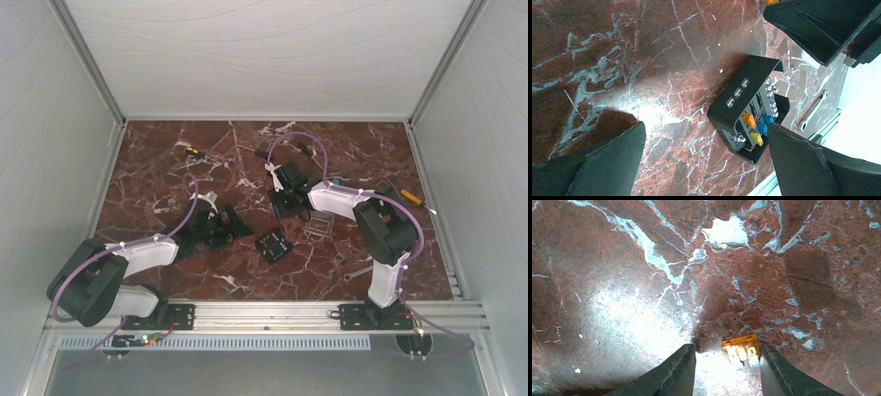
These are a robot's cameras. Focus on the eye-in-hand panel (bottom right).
Operator: Is the small orange fuse at (740,351) rightward of where the gripper currently is? (yes/no)
Robot: Yes.
